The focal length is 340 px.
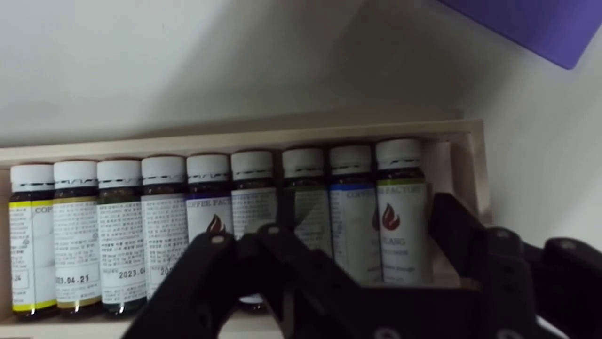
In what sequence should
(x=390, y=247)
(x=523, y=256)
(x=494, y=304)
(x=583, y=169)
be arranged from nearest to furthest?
1. (x=494, y=304)
2. (x=523, y=256)
3. (x=390, y=247)
4. (x=583, y=169)

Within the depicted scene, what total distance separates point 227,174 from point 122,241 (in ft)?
0.207

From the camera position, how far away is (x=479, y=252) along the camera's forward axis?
116mm

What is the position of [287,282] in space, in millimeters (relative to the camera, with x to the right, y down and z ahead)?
(-4, 32, 99)

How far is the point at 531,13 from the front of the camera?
19.3 cm

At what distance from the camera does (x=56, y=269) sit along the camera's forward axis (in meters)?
0.181

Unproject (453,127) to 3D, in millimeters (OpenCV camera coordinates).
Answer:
(73, -21, 167)

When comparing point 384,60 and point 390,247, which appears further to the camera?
point 384,60

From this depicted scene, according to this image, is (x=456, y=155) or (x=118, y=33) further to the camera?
(x=118, y=33)

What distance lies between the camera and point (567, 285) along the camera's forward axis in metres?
0.112

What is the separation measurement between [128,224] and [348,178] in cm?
11.5

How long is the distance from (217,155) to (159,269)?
0.210 feet

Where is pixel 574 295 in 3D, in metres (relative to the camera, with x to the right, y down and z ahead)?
(0.089, 0.040, 0.113)

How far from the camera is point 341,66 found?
0.650 ft

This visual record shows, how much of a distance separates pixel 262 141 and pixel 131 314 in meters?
0.113

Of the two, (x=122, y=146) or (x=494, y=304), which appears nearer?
(x=494, y=304)

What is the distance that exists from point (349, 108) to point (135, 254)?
14.0 cm

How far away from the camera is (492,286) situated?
88mm

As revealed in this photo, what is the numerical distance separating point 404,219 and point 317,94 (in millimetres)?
85

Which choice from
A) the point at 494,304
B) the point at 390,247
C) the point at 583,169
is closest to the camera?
the point at 494,304

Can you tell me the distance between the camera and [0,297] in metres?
0.181

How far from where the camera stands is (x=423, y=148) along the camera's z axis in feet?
0.622

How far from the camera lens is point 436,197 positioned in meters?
0.160
